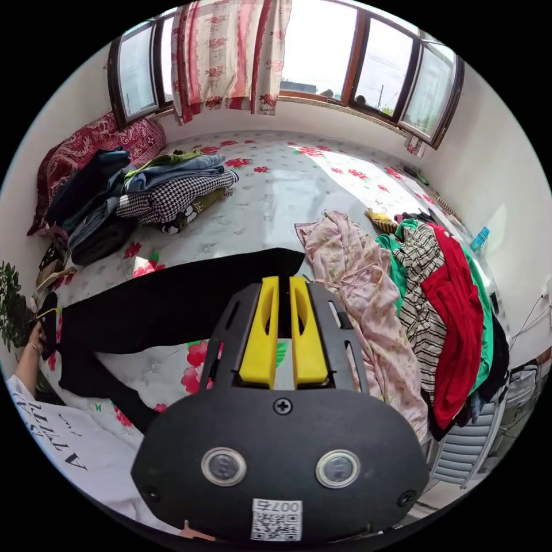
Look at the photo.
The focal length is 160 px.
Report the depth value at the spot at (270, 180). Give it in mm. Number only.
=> 669
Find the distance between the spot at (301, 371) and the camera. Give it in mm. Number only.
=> 60
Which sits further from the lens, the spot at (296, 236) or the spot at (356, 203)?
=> spot at (356, 203)
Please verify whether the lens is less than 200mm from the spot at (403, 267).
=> No.
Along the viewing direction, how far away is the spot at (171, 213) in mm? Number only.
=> 386
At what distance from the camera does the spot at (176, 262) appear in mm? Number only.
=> 437
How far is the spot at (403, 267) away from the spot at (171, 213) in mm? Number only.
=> 707
